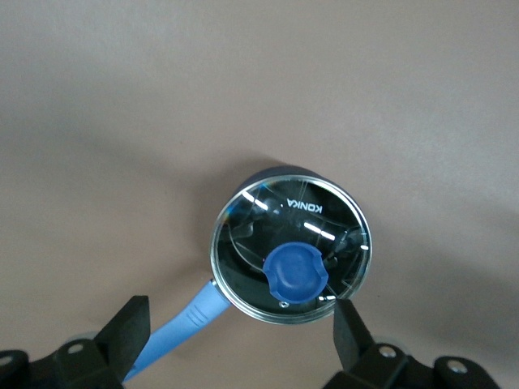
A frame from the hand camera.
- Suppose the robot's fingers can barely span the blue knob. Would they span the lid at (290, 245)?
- no
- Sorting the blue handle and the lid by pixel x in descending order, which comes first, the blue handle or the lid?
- the lid
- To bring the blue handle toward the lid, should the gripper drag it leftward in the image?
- no
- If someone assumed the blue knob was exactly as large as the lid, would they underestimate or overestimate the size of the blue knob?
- overestimate
